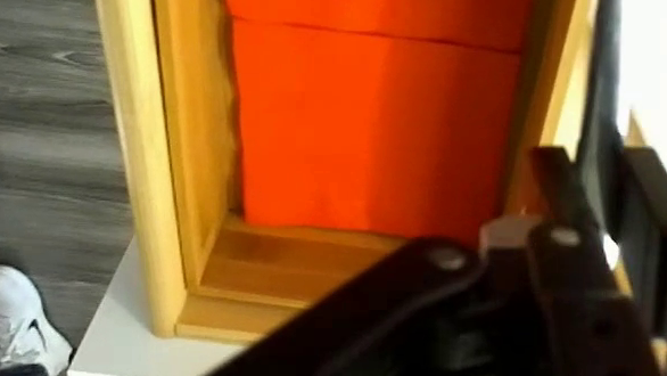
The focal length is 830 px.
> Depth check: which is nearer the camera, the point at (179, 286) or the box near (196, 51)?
The box near (196, 51) sits closer.
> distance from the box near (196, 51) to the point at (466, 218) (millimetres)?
Roughly 162 millimetres in a straight line.
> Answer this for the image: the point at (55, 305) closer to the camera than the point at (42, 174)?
No
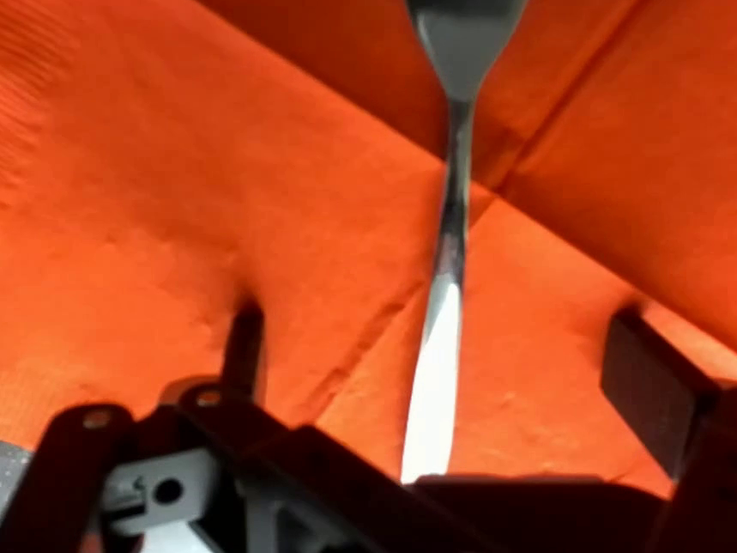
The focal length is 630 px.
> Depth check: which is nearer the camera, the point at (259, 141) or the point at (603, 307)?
The point at (259, 141) sits closer.
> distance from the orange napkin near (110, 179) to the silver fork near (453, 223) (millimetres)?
Roughly 78 millimetres in a straight line.
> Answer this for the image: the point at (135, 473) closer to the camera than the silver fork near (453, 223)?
Yes
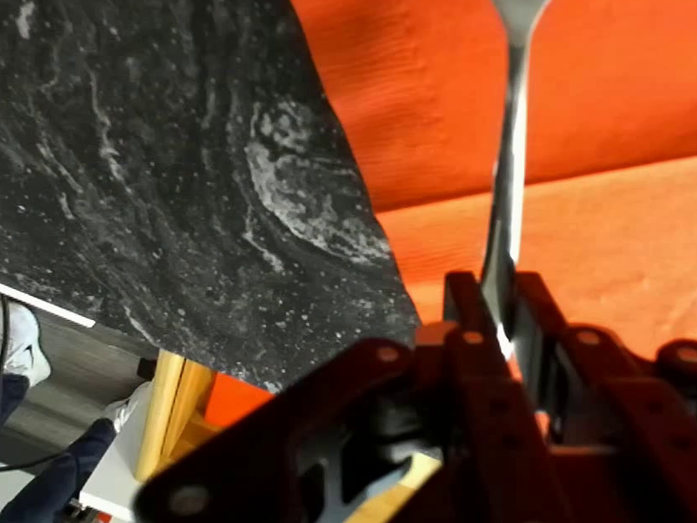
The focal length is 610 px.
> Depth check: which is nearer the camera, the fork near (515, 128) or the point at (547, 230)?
The fork near (515, 128) sits closer.
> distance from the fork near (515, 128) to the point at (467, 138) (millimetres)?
Roughly 30 millimetres in a straight line.
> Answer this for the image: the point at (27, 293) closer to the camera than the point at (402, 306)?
No
